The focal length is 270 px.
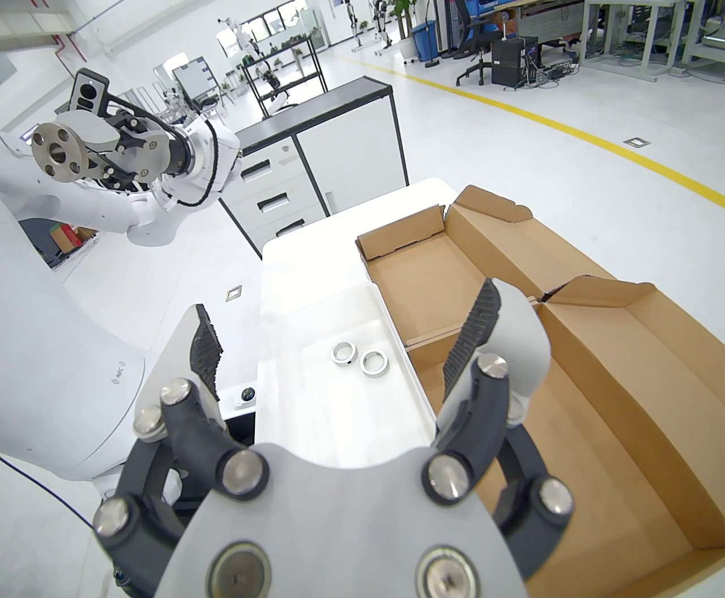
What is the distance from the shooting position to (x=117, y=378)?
1.314 feet

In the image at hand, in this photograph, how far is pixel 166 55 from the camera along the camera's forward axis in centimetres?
502.7

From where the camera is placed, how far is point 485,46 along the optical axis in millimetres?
3168

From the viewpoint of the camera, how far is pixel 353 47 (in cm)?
556.1

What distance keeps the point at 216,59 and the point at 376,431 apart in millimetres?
7193

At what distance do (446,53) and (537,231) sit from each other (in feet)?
17.189

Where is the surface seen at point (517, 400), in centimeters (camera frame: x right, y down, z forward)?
(4.8, 3.2, 7.5)

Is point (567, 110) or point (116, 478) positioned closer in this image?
point (116, 478)

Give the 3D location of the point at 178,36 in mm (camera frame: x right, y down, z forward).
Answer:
(-3227, -4787, 4882)

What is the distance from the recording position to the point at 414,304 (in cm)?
53.6

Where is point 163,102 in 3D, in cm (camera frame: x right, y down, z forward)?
(-383.9, -384.8, 548.6)

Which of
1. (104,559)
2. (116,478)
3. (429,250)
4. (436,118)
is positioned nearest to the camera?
(116,478)

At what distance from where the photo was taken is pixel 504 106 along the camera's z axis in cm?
260.9

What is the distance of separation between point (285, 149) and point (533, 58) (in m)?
3.497

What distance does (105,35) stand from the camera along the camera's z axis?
4.665 metres

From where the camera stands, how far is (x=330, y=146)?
0.981 meters

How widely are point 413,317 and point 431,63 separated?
5.244 metres

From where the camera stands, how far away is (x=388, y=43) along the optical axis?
5209 mm

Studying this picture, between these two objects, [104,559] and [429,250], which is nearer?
[429,250]

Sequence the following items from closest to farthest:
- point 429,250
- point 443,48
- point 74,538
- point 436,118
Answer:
point 429,250
point 74,538
point 436,118
point 443,48

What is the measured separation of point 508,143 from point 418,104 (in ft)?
5.614

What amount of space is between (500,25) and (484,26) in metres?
0.206
